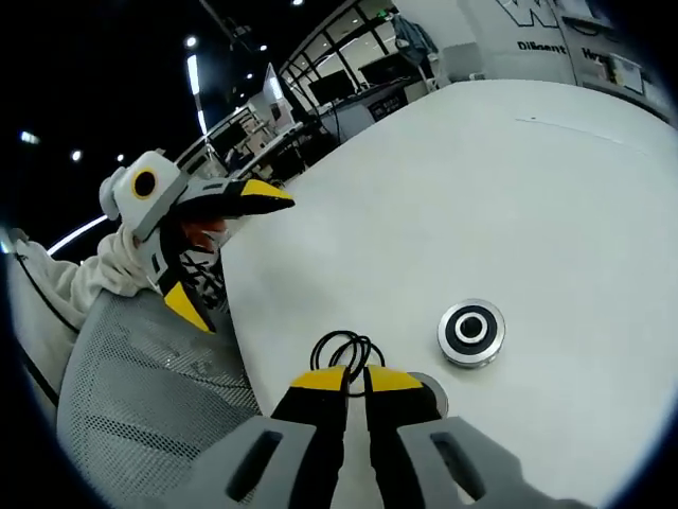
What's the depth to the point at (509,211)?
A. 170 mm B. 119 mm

A

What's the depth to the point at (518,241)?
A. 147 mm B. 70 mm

A

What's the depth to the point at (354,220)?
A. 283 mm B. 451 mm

A

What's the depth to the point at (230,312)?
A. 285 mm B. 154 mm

A

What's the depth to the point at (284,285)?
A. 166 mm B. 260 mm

B

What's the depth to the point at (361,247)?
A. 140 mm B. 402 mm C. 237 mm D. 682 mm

C

